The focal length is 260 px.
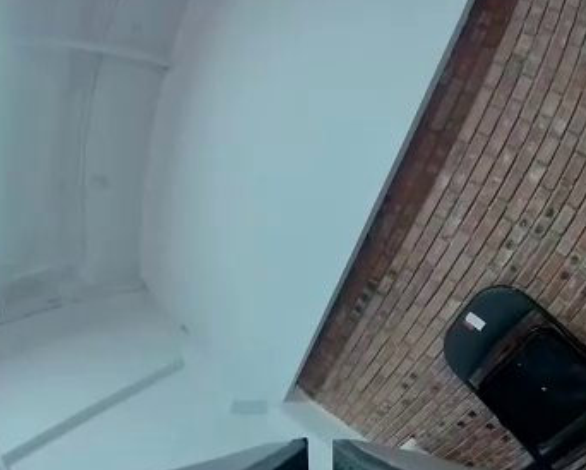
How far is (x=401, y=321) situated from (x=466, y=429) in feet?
2.134

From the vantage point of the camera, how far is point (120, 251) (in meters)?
1.906

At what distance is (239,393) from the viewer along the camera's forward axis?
1.346m

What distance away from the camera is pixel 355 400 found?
1.184m

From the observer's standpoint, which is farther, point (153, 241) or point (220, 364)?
point (153, 241)

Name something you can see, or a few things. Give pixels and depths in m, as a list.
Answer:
- chair [540, 376]: 0.576 m

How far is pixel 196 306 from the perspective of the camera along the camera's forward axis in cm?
166.8

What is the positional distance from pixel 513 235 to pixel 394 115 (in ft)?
1.979

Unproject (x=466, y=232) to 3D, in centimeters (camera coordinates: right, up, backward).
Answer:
(65.2, 4.1, -87.3)

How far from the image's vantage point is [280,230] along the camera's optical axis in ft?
3.945

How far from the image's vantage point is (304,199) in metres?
1.117

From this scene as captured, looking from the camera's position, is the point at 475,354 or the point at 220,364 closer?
the point at 475,354

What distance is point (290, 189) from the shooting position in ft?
3.789

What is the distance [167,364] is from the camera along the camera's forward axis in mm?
1435

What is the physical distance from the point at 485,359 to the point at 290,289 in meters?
0.901

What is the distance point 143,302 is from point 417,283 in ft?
6.540

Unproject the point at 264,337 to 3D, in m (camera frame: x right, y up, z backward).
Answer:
(-0.162, -0.546, -1.322)

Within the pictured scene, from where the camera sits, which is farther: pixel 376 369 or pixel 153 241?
pixel 153 241
